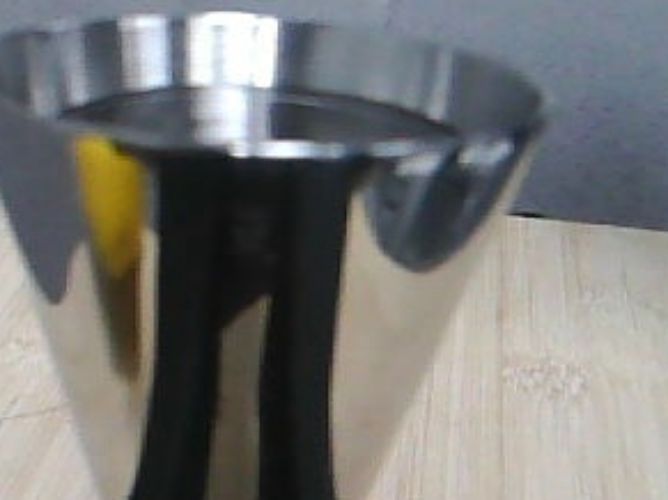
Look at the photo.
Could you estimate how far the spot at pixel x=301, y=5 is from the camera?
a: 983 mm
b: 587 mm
b
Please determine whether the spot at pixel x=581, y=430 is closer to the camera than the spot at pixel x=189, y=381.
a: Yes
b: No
b
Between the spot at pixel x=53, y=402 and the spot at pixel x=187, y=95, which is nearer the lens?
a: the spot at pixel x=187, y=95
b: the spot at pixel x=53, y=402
a
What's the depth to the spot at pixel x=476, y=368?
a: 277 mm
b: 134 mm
a
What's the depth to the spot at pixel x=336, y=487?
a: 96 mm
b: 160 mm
a
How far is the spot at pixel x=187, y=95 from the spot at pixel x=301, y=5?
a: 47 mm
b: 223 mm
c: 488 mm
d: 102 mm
c
